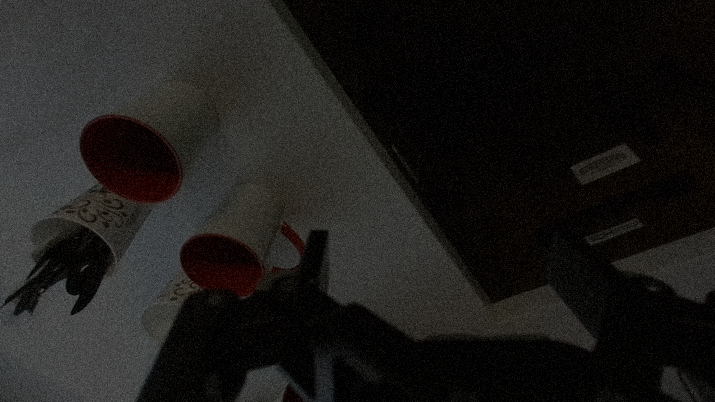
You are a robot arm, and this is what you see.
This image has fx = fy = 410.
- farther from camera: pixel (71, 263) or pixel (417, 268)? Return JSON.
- {"estimate": "pixel (417, 268)"}
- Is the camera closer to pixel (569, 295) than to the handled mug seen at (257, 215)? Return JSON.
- {"estimate": true}
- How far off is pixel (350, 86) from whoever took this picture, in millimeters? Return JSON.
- {"estimate_mm": 524}
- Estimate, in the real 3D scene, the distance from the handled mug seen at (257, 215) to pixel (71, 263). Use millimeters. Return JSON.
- {"estimate_mm": 199}
